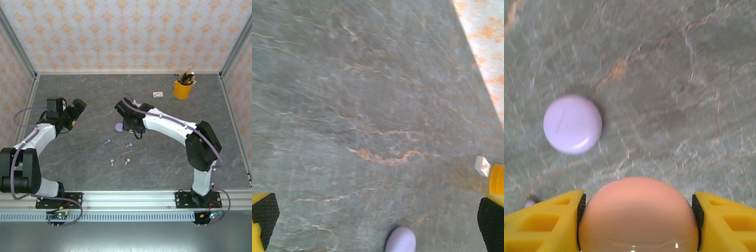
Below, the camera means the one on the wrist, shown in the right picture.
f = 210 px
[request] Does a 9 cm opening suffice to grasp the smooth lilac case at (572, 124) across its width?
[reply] yes
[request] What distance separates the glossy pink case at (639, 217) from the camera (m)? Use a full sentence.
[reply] The camera sees the glossy pink case at (639, 217) at a depth of 0.074 m.
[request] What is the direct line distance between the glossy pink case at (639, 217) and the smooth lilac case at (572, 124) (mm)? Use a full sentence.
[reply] The distance from the glossy pink case at (639, 217) to the smooth lilac case at (572, 124) is 111 mm.
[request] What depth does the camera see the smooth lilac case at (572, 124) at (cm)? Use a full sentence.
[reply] Along the camera's viewing axis, the smooth lilac case at (572, 124) is 16.4 cm out.
